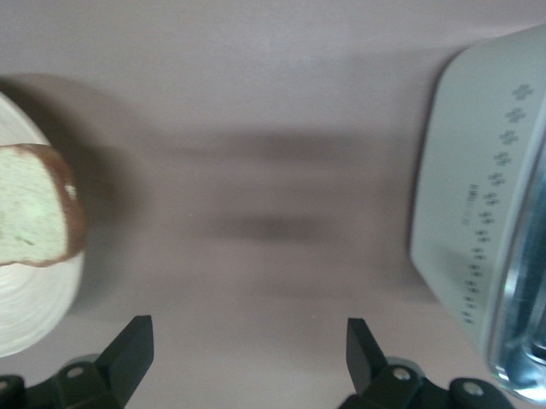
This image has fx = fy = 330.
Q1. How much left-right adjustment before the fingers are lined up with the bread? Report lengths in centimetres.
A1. left by 22.3cm

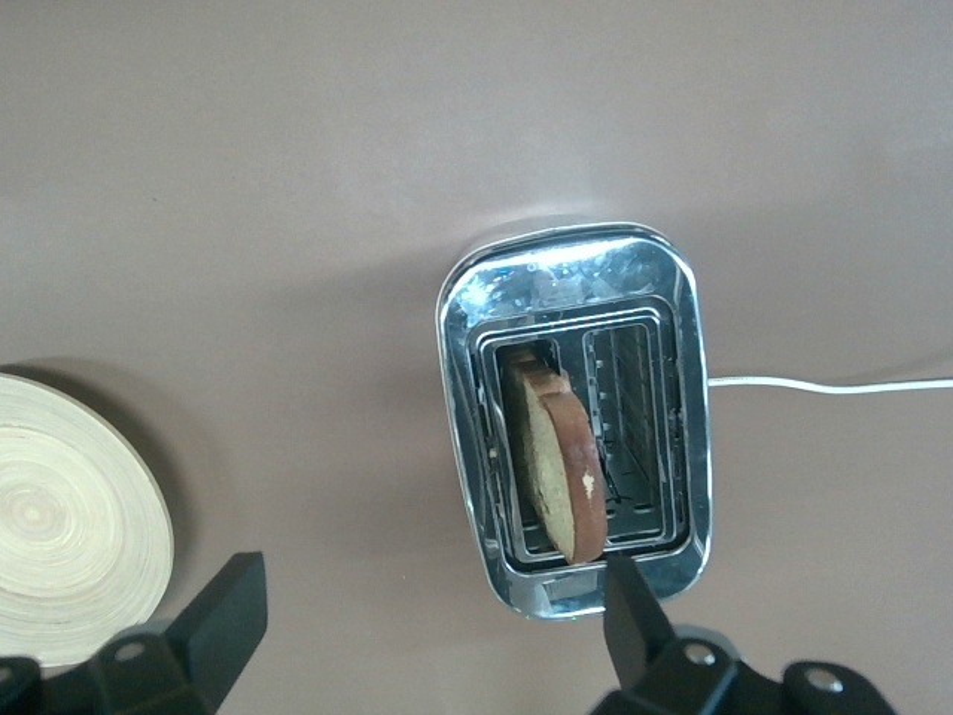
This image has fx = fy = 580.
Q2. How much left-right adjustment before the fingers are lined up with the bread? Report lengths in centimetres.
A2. right by 5.4cm

